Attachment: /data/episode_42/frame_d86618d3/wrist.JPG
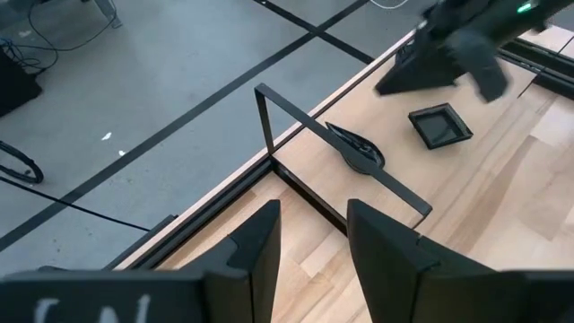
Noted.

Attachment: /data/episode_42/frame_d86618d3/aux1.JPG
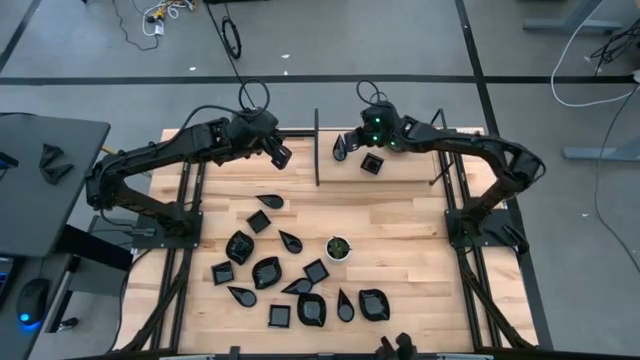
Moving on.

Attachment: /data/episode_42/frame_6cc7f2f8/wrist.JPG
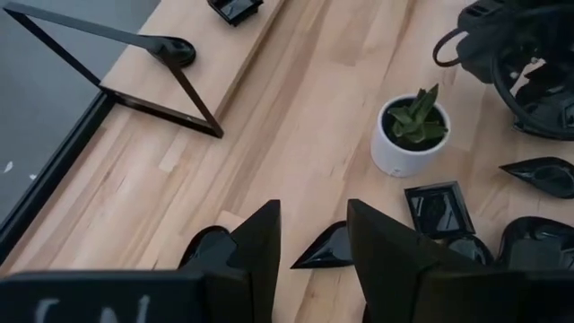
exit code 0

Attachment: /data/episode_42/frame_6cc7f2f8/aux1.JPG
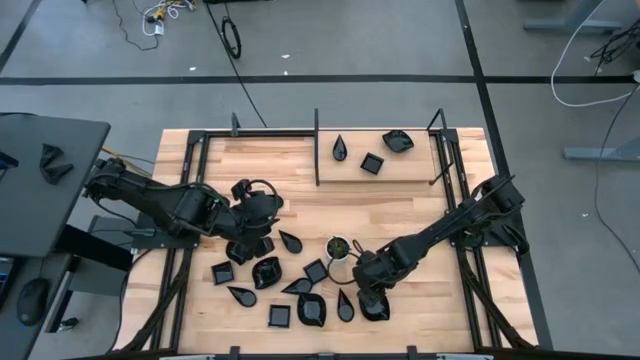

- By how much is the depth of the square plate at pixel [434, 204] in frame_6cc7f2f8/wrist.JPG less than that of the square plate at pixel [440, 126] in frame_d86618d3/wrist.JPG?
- 6.4 centimetres.
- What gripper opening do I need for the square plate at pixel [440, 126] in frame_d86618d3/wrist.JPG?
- Approximately 6.1 centimetres.
